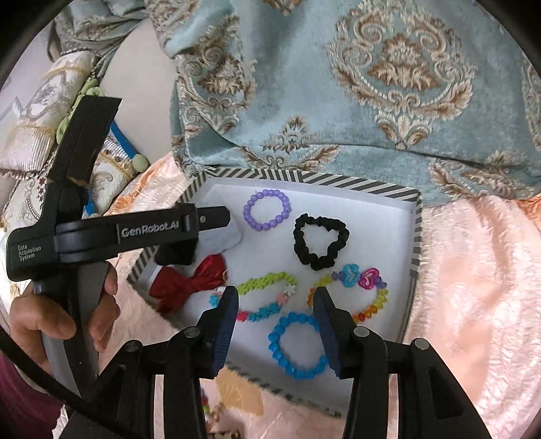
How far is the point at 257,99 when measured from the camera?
293 millimetres

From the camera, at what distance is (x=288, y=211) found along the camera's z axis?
0.26 meters

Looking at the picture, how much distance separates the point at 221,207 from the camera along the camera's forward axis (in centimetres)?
18.0

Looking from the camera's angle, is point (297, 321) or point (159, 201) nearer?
point (297, 321)

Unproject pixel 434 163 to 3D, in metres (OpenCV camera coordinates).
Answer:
(0.227, -0.107, 0.211)

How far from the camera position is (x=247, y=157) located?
354 mm

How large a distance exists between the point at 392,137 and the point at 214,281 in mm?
298

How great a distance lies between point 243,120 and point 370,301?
36.1cm

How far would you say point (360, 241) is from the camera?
0.21m

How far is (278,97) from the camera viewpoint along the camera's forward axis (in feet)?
0.93

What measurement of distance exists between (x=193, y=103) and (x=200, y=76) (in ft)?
0.18

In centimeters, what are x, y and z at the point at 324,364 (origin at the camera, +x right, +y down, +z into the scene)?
(4.4, 10.8, 15.2)

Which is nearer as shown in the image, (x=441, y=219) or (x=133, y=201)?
(x=441, y=219)

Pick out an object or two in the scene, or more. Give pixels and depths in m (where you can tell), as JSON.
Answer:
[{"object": "purple bead bracelet", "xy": [266, 209]}, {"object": "red bow", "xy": [192, 280], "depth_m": 0.231}, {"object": "heart-charm bracelet", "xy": [358, 287]}, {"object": "green-and-multicolour flower bracelet", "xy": [266, 300]}, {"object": "striped-rim white box", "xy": [415, 236], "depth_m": 0.172}, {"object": "black scrunchie", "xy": [320, 243], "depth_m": 0.226}]

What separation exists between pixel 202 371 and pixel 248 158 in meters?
0.35

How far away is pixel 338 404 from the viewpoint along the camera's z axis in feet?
0.42

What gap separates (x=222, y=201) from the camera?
321 mm

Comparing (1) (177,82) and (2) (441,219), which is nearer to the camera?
(2) (441,219)
